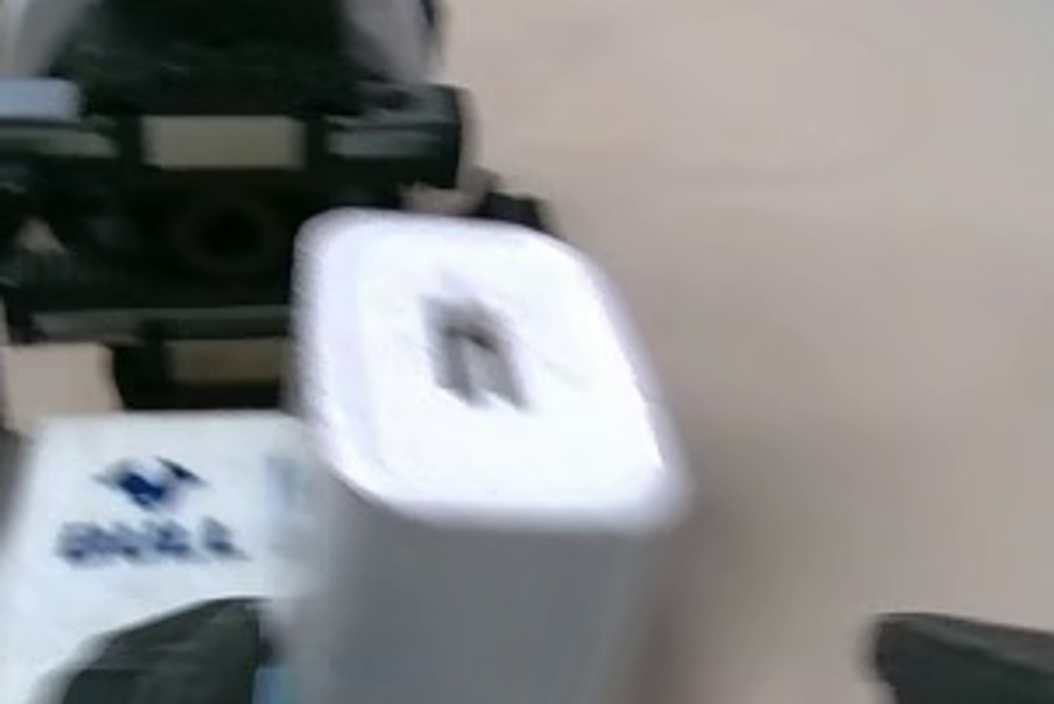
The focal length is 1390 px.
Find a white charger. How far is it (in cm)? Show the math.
Position in the image: (502, 488)
Edge pixels: (303, 586), (646, 597)
Span in the image = sqrt((646 - 303)^2 + (597 - 586)^2) = 343 px
Physical span: about 2.5 cm
Distance from the camera = focal length * physical span / span in the image = 1390 * 2.5 / 343 = 10.1 cm
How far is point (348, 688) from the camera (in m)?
0.101
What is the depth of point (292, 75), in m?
0.173
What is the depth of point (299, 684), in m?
0.106
